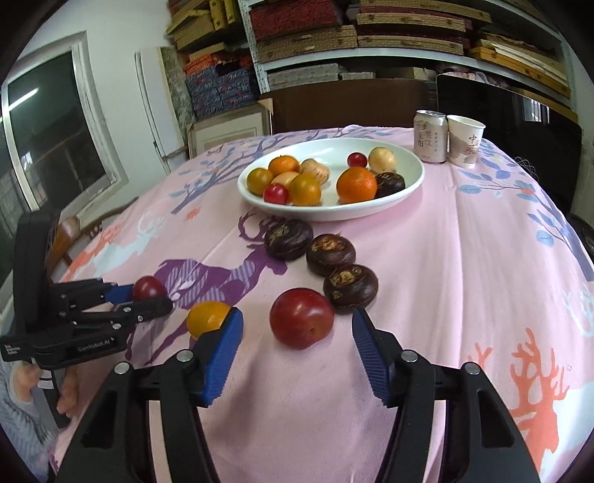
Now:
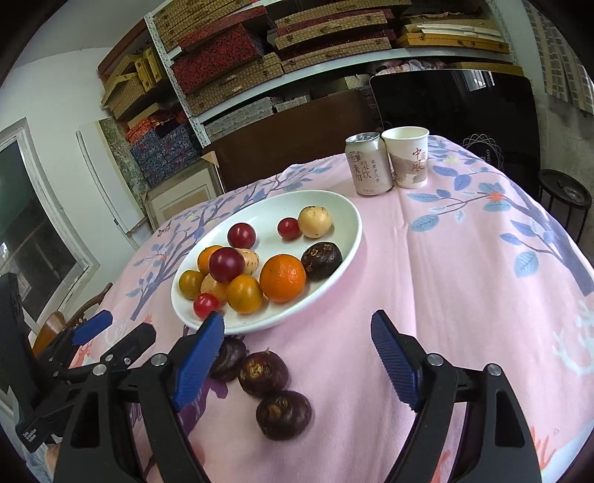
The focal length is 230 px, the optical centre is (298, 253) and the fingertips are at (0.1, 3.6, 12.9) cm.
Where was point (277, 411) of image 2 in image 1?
[350, 277]
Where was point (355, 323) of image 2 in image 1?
[412, 234]
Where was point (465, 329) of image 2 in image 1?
[498, 258]
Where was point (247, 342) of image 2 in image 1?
[316, 228]
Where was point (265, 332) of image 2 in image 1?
[333, 223]
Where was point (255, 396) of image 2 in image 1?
[319, 272]
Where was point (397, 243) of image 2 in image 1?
[447, 195]
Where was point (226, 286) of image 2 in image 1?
[299, 184]
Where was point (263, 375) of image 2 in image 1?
[336, 249]
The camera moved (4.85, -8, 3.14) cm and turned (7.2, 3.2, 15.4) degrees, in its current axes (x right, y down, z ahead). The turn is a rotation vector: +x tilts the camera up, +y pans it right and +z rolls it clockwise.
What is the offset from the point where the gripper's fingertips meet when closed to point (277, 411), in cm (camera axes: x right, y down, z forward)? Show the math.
Same point in image 1: (350, 277)
Lens distortion: too large to triangulate
Estimated depth ≈ 12.8 cm
Right of the camera ≈ -1.4 cm
Down from the camera ≈ 10.7 cm
Offset = (right, down, depth) - fingertips = (-1.4, 10.7, 12.8) - (0.1, 3.6, 12.9) = (-1.5, 7.1, -0.1) cm
Is that point where the fingertips would close? no
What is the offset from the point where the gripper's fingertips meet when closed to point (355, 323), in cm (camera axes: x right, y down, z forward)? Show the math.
Same point in image 1: (412, 234)
Lens distortion: too large to triangulate
Estimated depth ≈ 18.6 cm
Right of the camera ≈ 4.9 cm
Down from the camera ≈ 5.9 cm
Offset = (right, down, depth) - fingertips = (4.9, 5.9, 18.6) - (0.1, 3.6, 12.9) = (4.8, 2.3, 5.7) cm
Is that point where the fingertips would close? no
